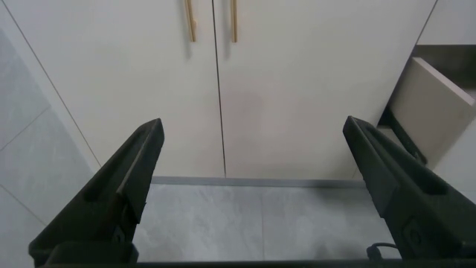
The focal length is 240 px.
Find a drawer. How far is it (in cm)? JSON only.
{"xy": [436, 104], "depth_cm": 43.3}
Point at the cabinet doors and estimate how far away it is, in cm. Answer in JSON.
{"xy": [298, 88], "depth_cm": 52.9}
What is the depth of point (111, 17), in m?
0.451
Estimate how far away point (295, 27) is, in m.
0.447
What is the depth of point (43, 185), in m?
0.600
